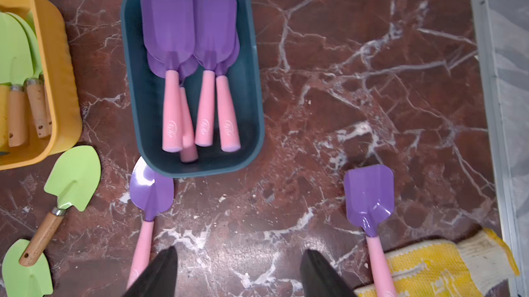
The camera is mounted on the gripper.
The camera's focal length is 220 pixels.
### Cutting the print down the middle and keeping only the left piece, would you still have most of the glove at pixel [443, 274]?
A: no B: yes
A

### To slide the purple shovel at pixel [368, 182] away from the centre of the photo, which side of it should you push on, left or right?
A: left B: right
A

